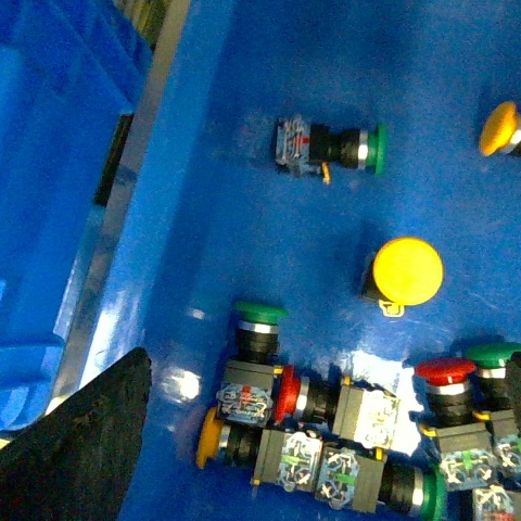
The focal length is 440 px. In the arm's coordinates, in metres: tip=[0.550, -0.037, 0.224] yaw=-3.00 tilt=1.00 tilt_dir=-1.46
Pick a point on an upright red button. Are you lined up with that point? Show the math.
Upright red button: at (446, 372)
Where the gripper would land if lowered straight down: (274, 436)
Offset right in the image ≈ 0.099 m
Offset up in the image ≈ 0.034 m
Image right, in the arm's axes = (cos(yaw), sin(yaw)) = (cos(-3.00), sin(-3.00)) = (-0.990, -0.141)
Image up, in the arm's axes = (-sin(yaw), cos(yaw)) = (0.141, -0.990)
Move = offset right * image right + offset up * image up = 0.099 * (-0.990, -0.141) + 0.034 * (0.141, -0.990) = (-0.093, -0.048) m
Goal = tip + move = (0.550, -0.037) + (-0.093, -0.048) = (0.457, -0.085) m
Length of the move = sqrt((-0.093)^2 + (-0.048)^2) = 0.105 m
Lined up (within 0.02 m)? 0.105 >= 0.02, so no
